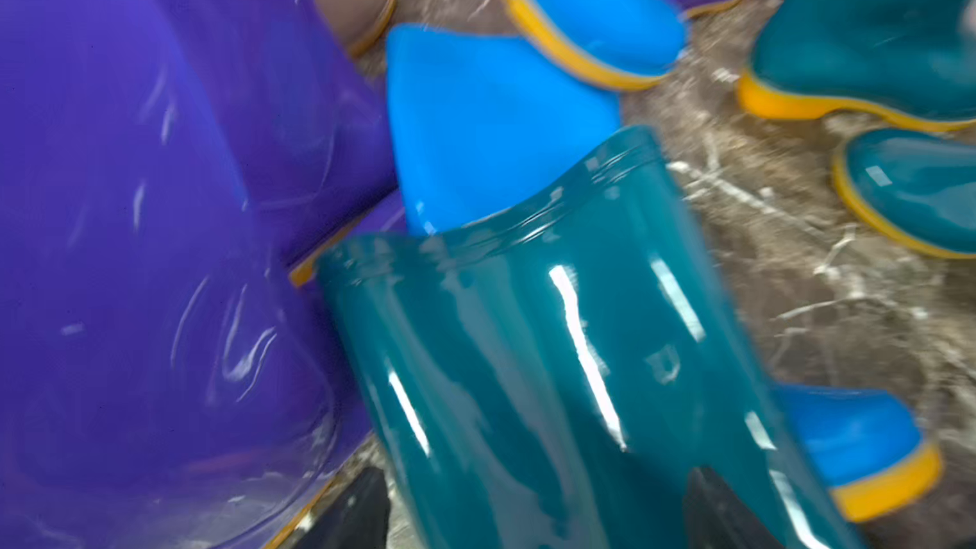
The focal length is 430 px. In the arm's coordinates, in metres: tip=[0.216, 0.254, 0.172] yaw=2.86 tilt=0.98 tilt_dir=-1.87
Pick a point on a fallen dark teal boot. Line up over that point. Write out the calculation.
Fallen dark teal boot: pixel (556, 390)
Spot straight below the gripper: (528, 496)
Offset right in the image ≈ 0.012 m
Offset up in the image ≈ 0.036 m
Image right, in the arm's axes = (cos(yaw), sin(yaw)) = (cos(2.86), sin(2.86)) = (-0.961, 0.278)
Image up, in the arm's axes = (-sin(yaw), cos(yaw)) = (-0.278, -0.961)
Move = offset right × image right + offset up × image up = 0.012 × (-0.961, 0.278) + 0.036 × (-0.278, -0.961) = (-0.022, -0.031) m
Target = tip + move = (0.216, 0.254) + (-0.022, -0.031) = (0.194, 0.223) m
Distance to move = √((-0.022)² + (-0.031)²) = 0.038 m
Lined up to begin with (within 0.02 m)? 0.038 ≥ 0.02, so no
